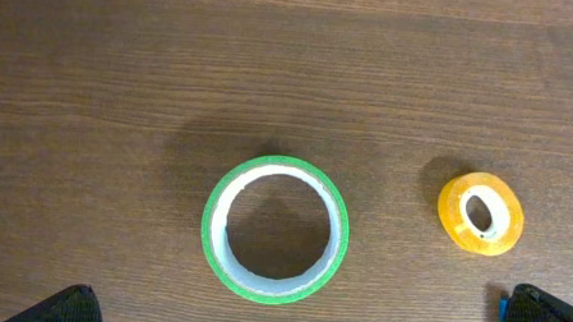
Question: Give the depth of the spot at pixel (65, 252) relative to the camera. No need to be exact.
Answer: ~0.31 m

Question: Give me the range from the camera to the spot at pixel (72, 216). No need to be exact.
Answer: ~0.31 m

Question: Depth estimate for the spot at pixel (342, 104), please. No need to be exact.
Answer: ~0.31 m

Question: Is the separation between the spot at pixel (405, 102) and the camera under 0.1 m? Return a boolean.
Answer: false

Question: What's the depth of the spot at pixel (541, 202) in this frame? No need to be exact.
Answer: ~0.30 m

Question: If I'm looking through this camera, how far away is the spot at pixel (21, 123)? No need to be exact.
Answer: ~0.32 m

